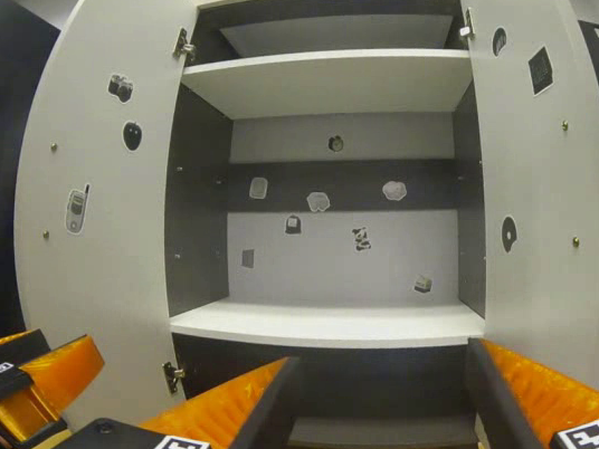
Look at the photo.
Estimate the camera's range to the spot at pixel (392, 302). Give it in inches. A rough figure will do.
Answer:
29 inches
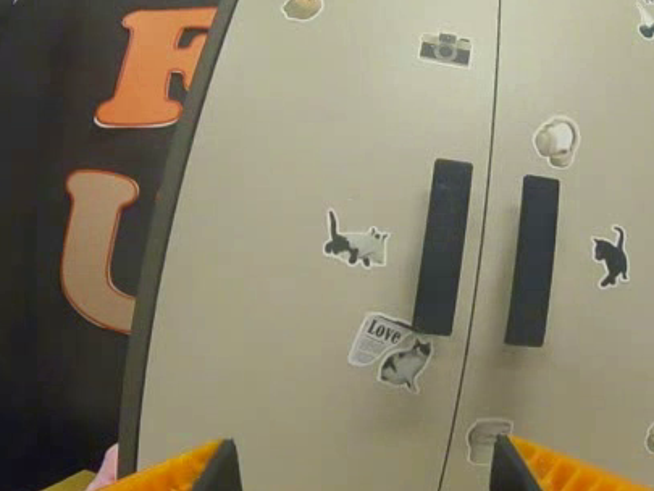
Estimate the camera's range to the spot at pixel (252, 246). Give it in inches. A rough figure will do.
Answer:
16 inches
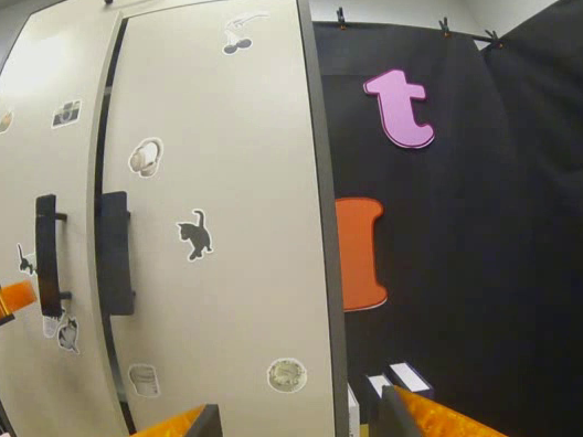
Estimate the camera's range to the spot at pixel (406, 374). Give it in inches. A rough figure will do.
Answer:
20 inches
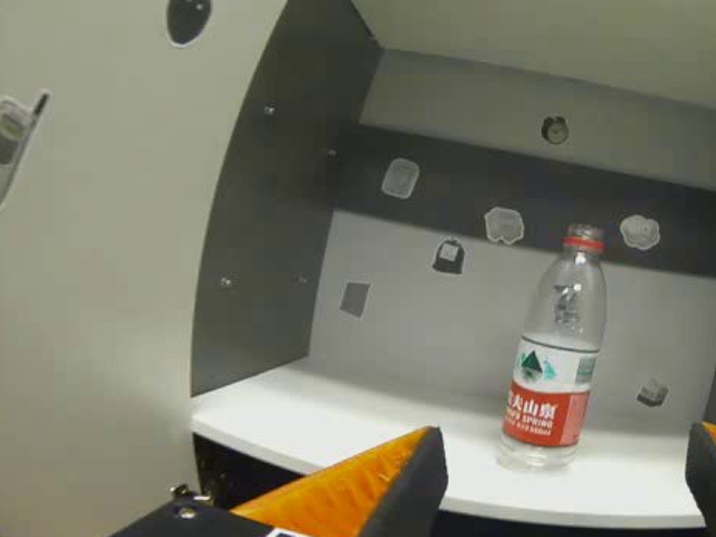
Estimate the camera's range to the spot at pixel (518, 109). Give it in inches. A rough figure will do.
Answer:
21 inches
